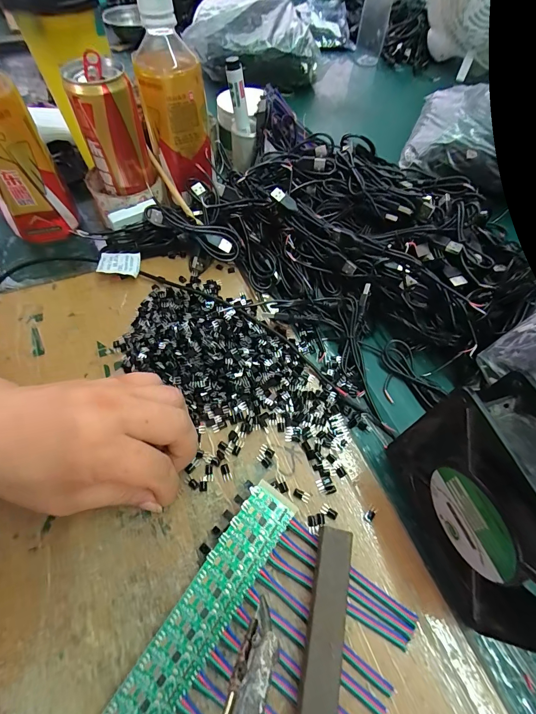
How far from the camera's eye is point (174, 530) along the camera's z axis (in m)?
0.239

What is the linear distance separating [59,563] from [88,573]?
0.021m

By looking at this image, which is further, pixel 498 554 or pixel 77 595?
pixel 77 595

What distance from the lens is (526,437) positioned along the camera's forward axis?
0.165 meters

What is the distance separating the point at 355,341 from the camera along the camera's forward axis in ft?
1.008

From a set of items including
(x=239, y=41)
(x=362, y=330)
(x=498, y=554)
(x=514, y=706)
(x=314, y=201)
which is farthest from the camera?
(x=239, y=41)

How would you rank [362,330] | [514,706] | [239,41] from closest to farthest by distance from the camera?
[514,706] < [362,330] < [239,41]

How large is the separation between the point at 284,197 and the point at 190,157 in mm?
122

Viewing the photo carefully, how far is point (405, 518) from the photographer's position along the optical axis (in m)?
0.248

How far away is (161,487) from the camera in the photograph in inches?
8.42

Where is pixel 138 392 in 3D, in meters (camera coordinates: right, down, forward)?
(-0.085, 0.022, 0.224)

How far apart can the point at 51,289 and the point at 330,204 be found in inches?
12.13

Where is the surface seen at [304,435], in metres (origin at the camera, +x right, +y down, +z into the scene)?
(0.030, 0.062, 0.272)

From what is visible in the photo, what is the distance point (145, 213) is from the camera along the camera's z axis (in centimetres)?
35.6

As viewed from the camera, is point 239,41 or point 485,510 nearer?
point 485,510

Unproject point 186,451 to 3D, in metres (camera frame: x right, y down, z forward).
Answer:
(-0.055, 0.063, 0.231)

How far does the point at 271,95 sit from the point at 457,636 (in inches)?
20.83

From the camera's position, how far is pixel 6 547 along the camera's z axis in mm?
233

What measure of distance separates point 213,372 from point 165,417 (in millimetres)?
78

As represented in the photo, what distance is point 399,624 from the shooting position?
0.214 meters

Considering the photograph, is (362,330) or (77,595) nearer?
(77,595)

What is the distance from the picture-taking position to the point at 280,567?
22.7 cm

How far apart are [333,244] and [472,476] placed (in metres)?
0.242
